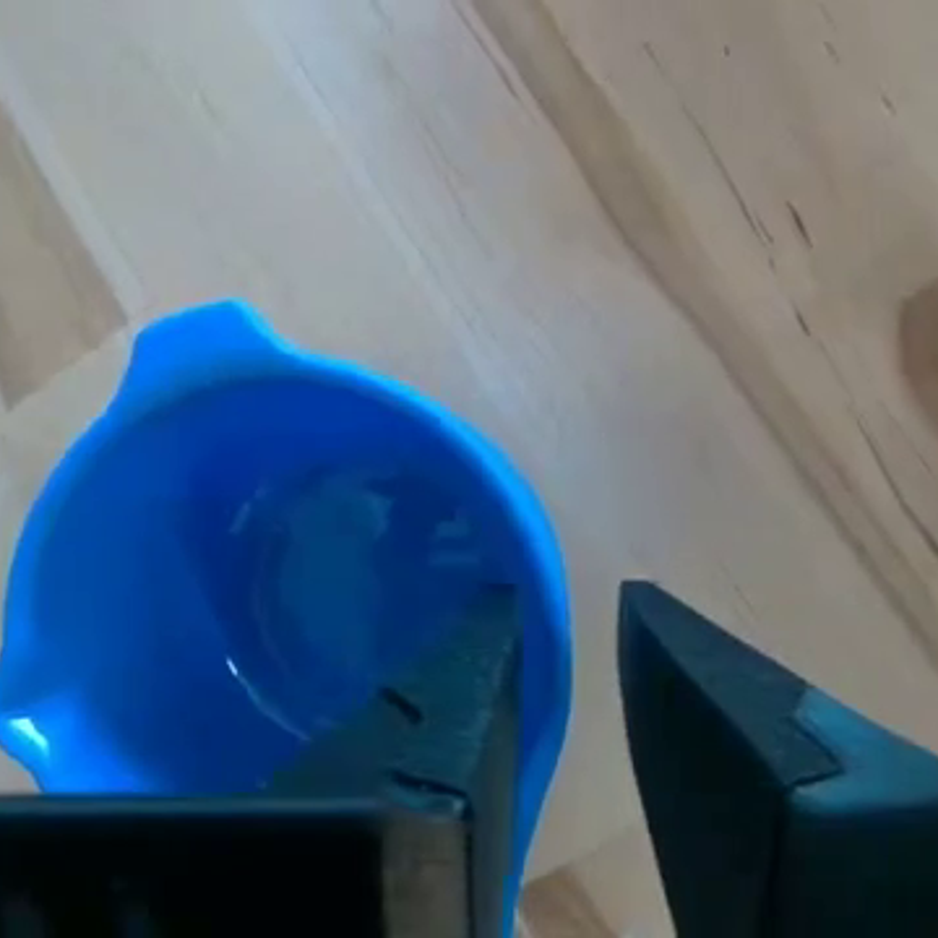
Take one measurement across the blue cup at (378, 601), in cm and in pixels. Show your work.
Physical span: about 7.2 cm
Opposite edges: (27, 520), (568, 646)
Span in the image = sqrt((568 - 27)^2 + (646 - 520)^2) = 555 px
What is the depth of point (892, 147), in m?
0.135
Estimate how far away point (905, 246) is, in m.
0.136
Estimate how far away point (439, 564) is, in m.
0.141
